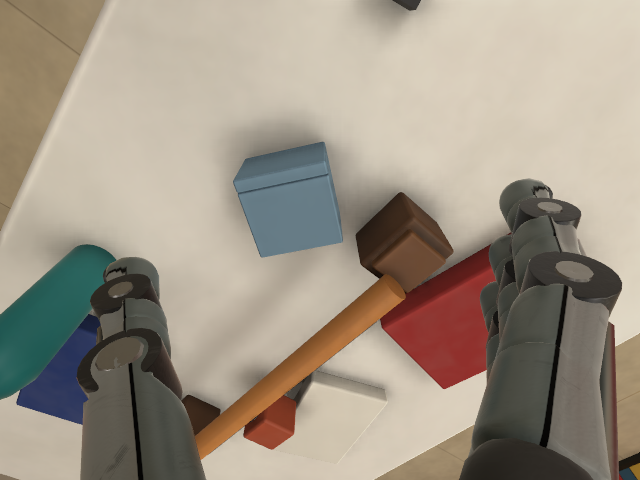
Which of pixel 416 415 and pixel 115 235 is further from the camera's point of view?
pixel 416 415

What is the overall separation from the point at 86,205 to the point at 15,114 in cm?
98.1

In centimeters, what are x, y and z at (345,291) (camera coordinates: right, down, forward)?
(3.1, 6.3, 43.3)

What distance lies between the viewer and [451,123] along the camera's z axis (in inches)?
13.04

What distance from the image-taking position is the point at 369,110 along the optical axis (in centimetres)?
32.5

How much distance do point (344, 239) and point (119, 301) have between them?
30.9cm

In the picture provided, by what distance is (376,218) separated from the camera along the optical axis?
36.9 centimetres

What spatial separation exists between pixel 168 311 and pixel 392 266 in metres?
0.293

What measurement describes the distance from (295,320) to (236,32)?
1.058 ft

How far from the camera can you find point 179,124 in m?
0.331

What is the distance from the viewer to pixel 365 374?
0.512 metres

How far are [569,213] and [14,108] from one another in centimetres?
138.5

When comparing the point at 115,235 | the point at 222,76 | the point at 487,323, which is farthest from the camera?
the point at 115,235

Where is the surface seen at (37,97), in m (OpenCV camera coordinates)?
(-0.805, -0.406, 1.013)

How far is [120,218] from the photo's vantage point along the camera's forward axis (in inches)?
15.01

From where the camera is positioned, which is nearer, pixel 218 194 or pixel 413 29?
pixel 413 29

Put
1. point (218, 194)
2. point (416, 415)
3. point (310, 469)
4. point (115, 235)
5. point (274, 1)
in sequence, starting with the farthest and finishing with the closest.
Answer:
point (310, 469) → point (416, 415) → point (115, 235) → point (218, 194) → point (274, 1)

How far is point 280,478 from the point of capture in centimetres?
66.1

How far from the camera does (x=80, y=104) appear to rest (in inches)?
12.67

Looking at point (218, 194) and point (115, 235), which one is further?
point (115, 235)

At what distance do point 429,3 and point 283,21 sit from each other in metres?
0.118

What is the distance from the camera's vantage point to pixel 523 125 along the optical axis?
33.2cm

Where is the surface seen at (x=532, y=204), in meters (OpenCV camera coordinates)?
(0.055, -0.009, 0.091)
